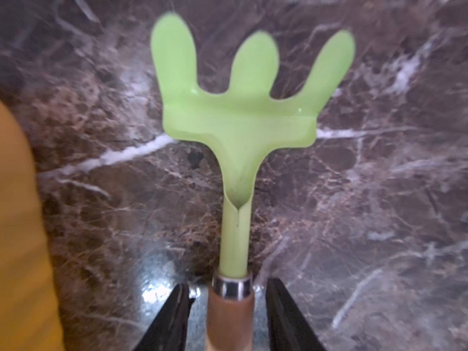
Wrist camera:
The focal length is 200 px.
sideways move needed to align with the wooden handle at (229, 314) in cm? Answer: Left 0.2 cm
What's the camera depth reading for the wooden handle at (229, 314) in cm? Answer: Approximately 8.8 cm
